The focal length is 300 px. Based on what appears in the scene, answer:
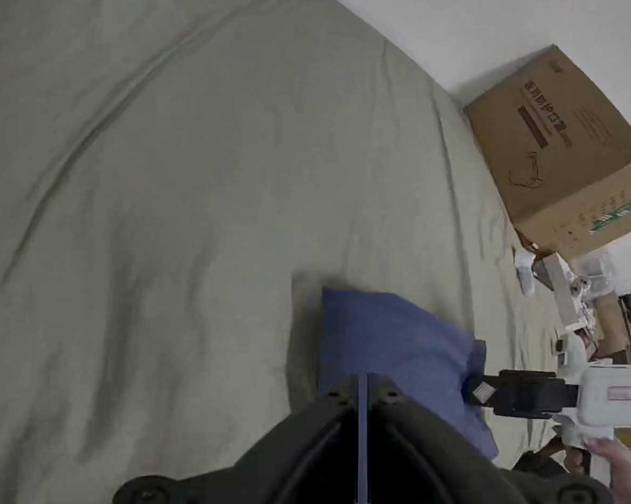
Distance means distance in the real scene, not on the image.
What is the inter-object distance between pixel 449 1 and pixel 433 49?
197 millimetres

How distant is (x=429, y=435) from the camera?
0.07 m

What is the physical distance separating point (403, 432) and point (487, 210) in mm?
710

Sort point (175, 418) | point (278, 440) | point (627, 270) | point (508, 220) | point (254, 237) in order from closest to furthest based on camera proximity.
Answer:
1. point (278, 440)
2. point (175, 418)
3. point (254, 237)
4. point (508, 220)
5. point (627, 270)

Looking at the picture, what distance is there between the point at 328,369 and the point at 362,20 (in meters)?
1.02

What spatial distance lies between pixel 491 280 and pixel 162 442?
54.4 cm

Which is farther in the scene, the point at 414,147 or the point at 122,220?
the point at 414,147

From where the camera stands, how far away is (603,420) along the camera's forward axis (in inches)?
6.90

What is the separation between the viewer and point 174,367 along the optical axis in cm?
16.3

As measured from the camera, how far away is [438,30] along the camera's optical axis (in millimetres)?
801

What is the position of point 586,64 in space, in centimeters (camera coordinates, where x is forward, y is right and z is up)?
(74.8, 108.3, 80.3)

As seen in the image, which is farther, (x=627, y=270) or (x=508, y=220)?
(x=627, y=270)

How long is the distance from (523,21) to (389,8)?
495 millimetres

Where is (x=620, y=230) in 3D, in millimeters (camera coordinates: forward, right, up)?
(760, 1156, 84)

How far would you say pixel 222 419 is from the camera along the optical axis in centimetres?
16.2

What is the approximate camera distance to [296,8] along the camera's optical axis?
0.51 metres

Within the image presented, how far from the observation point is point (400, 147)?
1.562 ft

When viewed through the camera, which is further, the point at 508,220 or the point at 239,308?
the point at 508,220

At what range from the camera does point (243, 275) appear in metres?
0.22

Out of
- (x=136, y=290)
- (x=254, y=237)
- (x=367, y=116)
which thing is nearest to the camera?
(x=136, y=290)

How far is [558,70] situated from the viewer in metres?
0.72

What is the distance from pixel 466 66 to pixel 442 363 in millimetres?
1121

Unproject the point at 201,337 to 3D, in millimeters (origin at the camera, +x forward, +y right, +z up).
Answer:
(181, -73, -53)
